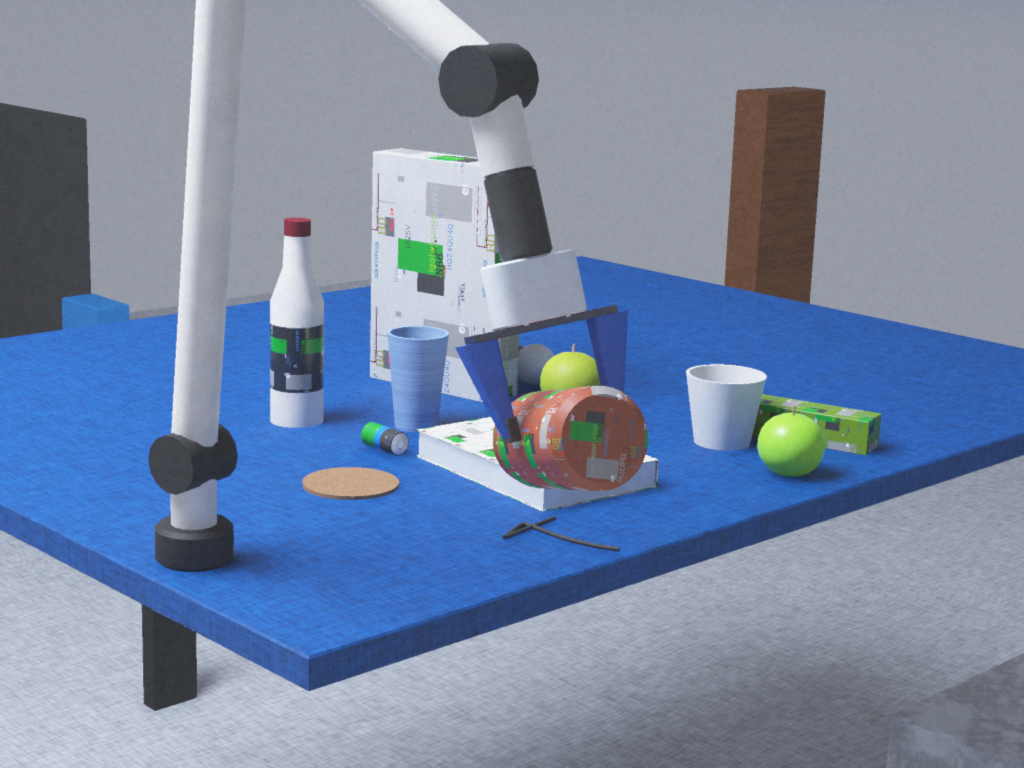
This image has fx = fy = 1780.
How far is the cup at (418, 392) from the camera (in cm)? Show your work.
Physical size ≈ 12.3 cm
Edge pixels: (418, 326), (418, 431)
Size in pixels = 431 − 326 = 105 px
Distance = focal length × physical size ÷ size in pixels = 1780 × 12.3 ÷ 105 = 208.5 cm
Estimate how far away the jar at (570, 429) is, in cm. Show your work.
Physical size ≈ 7.2 cm
Edge pixels: (570, 388), (570, 489)
Size in pixels = 489 − 388 = 101 px
Distance = focal length × physical size ÷ size in pixels = 1780 × 7.2 ÷ 101 = 126.9 cm
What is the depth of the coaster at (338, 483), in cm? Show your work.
Physical size ≈ 9.6 cm
Edge pixels: (302, 483), (398, 483)
Size in pixels = 398 − 302 = 96 px
Distance = focal length × physical size ÷ size in pixels = 1780 × 9.6 ÷ 96 = 178.0 cm
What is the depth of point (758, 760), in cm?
327.1
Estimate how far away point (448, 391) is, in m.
2.161
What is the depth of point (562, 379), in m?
2.067
